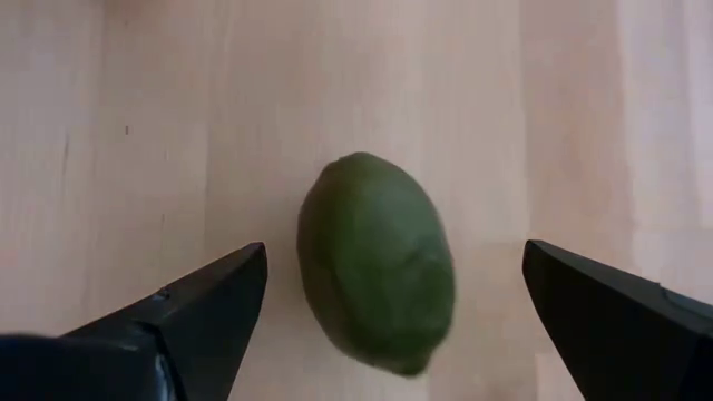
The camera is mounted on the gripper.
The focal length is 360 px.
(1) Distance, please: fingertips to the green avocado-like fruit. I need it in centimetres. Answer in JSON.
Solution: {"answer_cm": 0.7}
